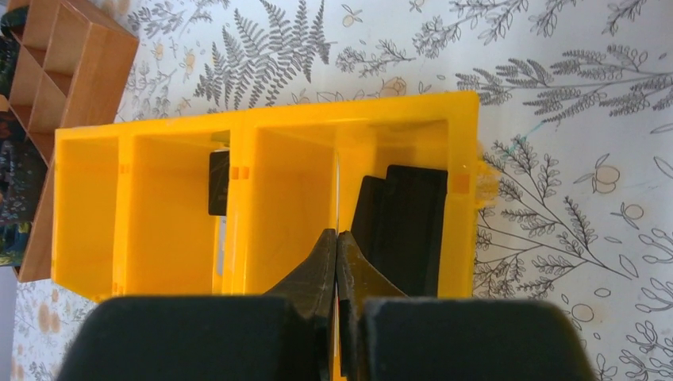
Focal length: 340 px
the spot at pixel column 414, row 277 z distance from camera: 20.5 cm
the spot at pixel column 142, row 277 camera distance: 24.9 cm
depth gap the spot at pixel column 30, row 71 vs the spot at pixel column 390, row 159: 21.9 cm
the spot at pixel column 116, row 88 distance from lens: 39.0 cm
